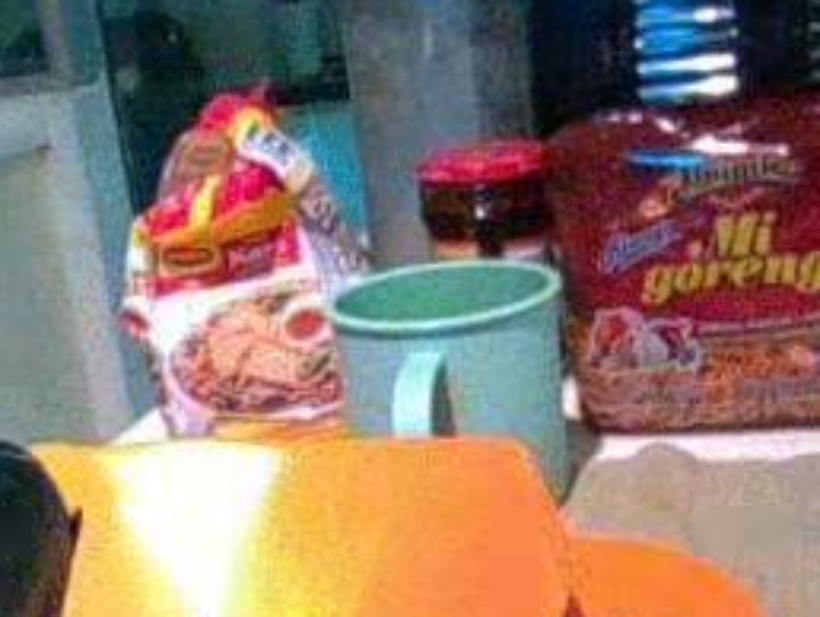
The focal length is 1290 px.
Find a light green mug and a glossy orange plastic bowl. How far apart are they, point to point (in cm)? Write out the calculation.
Light green mug: pixel (446, 341), depth ≈ 40.0 cm
Glossy orange plastic bowl: pixel (398, 570), depth ≈ 32.4 cm
Difference across the image ≈ 6.2 cm
Depth difference = 40.0 - 32.4 = 7.6 cm
Straight-line distance = √(difference across the image² + depth difference²) = √(6.2² + 7.6²) = 9.8 cm
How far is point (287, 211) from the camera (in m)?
0.527
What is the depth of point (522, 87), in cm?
59.3
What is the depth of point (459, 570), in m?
0.307
